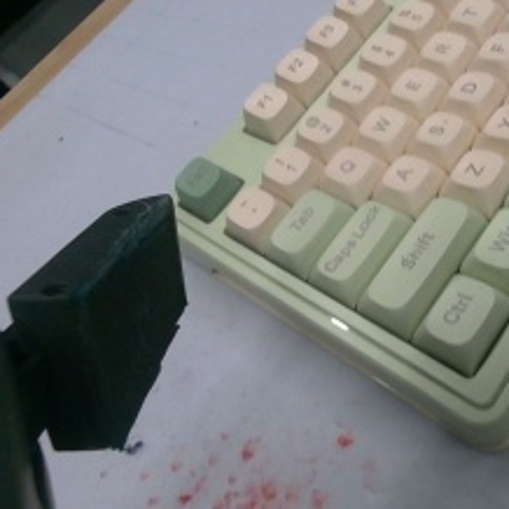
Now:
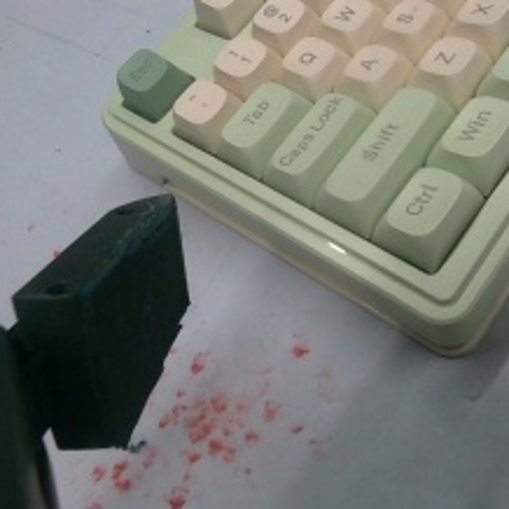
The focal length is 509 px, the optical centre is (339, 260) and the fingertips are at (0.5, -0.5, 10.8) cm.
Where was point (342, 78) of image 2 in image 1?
[379, 186]
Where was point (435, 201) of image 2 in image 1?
[470, 311]
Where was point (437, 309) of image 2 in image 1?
[474, 411]
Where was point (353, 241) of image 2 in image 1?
[394, 343]
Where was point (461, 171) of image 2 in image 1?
[493, 281]
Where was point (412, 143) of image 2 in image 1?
[447, 253]
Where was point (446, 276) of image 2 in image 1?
[482, 381]
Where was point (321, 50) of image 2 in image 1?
[359, 159]
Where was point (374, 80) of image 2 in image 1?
[410, 190]
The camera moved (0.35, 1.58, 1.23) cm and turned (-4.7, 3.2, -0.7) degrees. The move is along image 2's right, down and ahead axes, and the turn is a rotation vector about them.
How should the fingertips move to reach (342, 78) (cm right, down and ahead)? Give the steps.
In image 1: (379, 186)
Lens distortion: small
Corrected for the turn = (379, 186) rotated by (4.7, -3.2, 0.7) degrees = (352, 143)
Parallax in y = 143 - 78 = 65 px
Pixels from centre = 143 - 260 = -117 px
Depth = (focal length * move down - pixels from centre * move ahead) / parallax = (509 * 1.58 - (-117) * 1.23) / 65 = (804.22 - (-143.91)) / 65 = 948.13 / 65 = 14.6 cm
Right of the camera = (x - centre x) * depth / focal length = (342 - 339) * 14.6 / 509 = 0.1 cm
Down from the camera = (y - centre y) * depth / focal length = (78 - 260) * 14.6 / 509 = -5.2 cm
Offset = (right, down, depth) - fingertips = (0.1, -5.2, 14.6) - (0.5, -0.5, 10.8) = (-0.4, -4.7, 3.8) cm
Between the fingers? no
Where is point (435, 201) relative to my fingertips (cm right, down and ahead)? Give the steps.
In image 1: (470, 311)
Lens distortion: small
Corrected for the turn = (470, 311) rotated by (4.7, -3.2, 0.7) degrees = (439, 270)
Parallax in y = 270 - 201 = 69 px
Pixels from centre = 270 - 260 = 10 px
Depth = (focal length * move down - pixels from centre * move ahead) / parallax = (509 * 1.58 - 10 * 1.23) / 69 = (804.22 - 12.3) / 69 = 791.92 / 69 = 11.5 cm
Right of the camera = (x - centre x) * depth / focal length = (435 - 339) * 11.5 / 509 = 2.2 cm
Down from the camera = (y - centre y) * depth / focal length = (201 - 260) * 11.5 / 509 = -1.3 cm
Offset = (right, down, depth) - fingertips = (2.2, -1.3, 11.5) - (0.5, -0.5, 10.8) = (1.7, -0.8, 0.7) cm
Between the fingers? maybe
